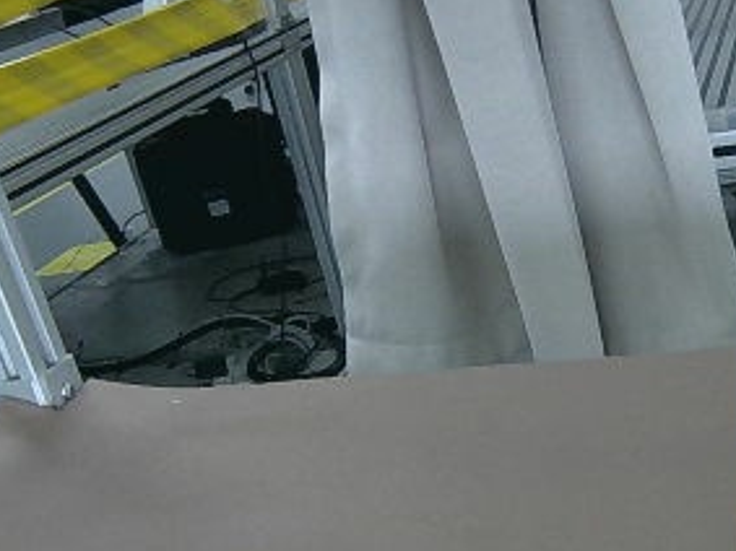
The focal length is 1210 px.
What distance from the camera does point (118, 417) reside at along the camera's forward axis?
0.66 meters

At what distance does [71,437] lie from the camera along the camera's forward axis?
2.112 ft

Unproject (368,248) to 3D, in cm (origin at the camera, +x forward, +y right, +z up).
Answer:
(121.1, 0.1, 2.6)

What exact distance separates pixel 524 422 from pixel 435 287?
67.4 centimetres

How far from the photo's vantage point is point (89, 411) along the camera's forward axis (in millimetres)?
668

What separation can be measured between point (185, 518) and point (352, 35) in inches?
27.60

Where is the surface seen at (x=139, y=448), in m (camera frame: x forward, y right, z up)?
(0.611, -0.112, -0.086)

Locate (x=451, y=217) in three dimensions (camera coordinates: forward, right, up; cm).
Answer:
(119.2, 8.2, 5.7)

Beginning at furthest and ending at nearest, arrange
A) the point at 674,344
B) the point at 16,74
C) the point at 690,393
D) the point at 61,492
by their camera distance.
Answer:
the point at 16,74
the point at 674,344
the point at 61,492
the point at 690,393

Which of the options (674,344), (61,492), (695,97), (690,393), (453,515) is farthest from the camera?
(674,344)

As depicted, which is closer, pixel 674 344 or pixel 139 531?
pixel 139 531

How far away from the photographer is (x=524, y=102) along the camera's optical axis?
1080mm

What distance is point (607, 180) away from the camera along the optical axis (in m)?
1.10

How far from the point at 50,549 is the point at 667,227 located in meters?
0.71

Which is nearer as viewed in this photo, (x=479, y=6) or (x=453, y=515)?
(x=453, y=515)

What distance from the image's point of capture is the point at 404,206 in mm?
1186

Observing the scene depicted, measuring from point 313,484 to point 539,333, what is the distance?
2.045 feet

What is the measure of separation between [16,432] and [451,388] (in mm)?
238

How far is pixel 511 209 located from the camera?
110.1 cm

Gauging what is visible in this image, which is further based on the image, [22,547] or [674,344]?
[674,344]

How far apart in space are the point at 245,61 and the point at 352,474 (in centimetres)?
188.4

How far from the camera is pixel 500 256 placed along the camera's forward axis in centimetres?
117.1

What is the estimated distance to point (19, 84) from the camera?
1.80 metres
